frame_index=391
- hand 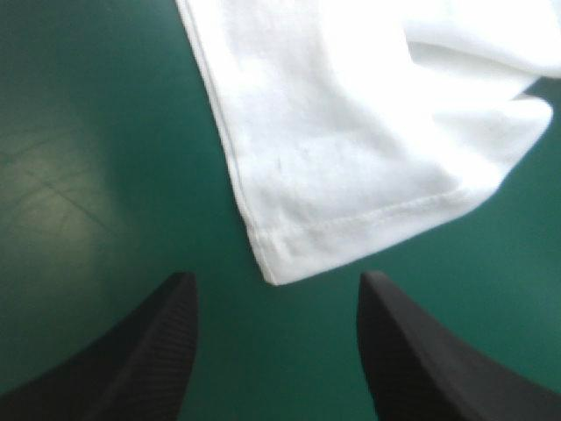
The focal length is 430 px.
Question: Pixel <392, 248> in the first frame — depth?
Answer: About 167 millimeters

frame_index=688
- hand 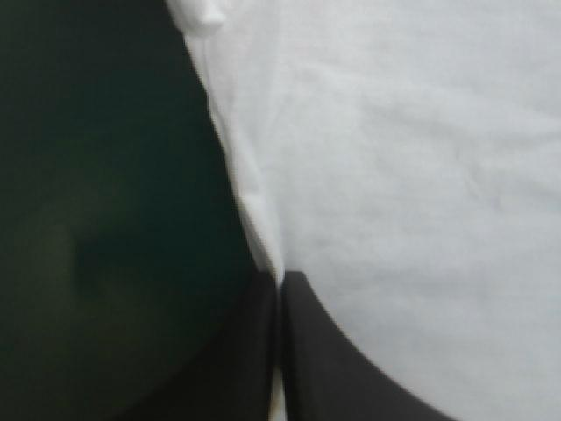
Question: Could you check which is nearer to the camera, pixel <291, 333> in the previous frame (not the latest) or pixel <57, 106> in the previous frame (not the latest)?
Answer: Pixel <57, 106> in the previous frame (not the latest)

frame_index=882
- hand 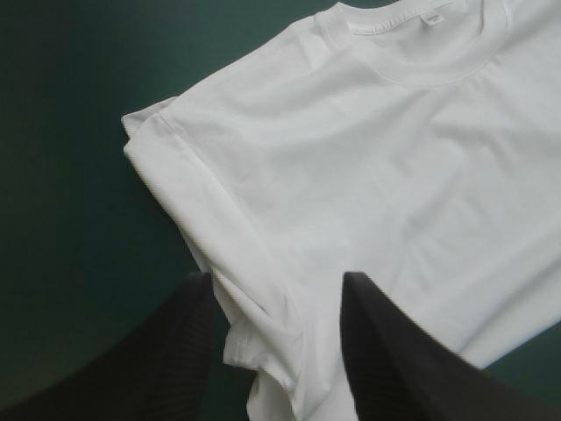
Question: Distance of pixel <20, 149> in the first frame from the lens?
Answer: About 138 millimeters

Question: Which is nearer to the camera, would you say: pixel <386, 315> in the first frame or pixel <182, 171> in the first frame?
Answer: Pixel <386, 315> in the first frame

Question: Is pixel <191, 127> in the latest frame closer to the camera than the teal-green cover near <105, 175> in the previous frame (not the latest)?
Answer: No

